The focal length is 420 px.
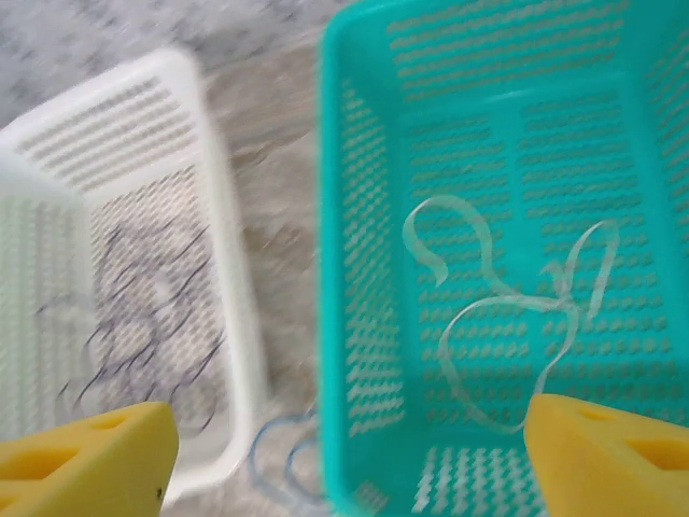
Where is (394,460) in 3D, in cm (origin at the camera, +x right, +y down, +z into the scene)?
(3.2, 13.2, 27.3)

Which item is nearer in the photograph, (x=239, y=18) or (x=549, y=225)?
(x=549, y=225)

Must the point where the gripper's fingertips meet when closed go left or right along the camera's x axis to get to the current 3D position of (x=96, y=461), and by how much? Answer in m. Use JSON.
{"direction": "left", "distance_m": 0.041}

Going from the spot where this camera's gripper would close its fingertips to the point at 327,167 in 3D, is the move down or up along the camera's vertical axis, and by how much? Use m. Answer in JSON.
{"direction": "up", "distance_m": 0.096}

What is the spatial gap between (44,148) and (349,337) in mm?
372

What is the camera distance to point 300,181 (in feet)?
1.34

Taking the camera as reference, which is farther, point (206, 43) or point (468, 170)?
point (206, 43)

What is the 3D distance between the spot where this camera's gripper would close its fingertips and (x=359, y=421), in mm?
176

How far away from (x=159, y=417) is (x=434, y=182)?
0.32m

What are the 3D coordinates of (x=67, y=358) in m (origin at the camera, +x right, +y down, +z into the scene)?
(-0.274, 0.097, 0.409)

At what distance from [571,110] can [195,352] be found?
0.39 metres

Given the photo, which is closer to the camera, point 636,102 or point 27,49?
point 636,102

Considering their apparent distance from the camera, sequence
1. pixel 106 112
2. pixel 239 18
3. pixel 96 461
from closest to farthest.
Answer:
1. pixel 96 461
2. pixel 106 112
3. pixel 239 18

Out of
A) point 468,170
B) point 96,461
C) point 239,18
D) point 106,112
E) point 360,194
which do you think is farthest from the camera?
point 239,18

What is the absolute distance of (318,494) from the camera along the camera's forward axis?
333 millimetres

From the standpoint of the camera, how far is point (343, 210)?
28.1 cm

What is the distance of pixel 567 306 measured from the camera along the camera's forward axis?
307mm

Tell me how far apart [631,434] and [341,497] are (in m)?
0.19

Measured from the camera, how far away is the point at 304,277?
0.38m

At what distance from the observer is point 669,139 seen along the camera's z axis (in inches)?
11.82

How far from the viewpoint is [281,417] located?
0.36 metres

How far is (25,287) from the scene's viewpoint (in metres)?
0.40

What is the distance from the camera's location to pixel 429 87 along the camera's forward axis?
361 millimetres

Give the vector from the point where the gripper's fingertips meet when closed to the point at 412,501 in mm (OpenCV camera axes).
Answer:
(37, 102, 143)

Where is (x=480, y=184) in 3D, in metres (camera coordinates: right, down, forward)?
(0.112, -0.062, 0.350)

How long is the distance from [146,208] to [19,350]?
176 millimetres

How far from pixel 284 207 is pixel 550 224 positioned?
0.769ft
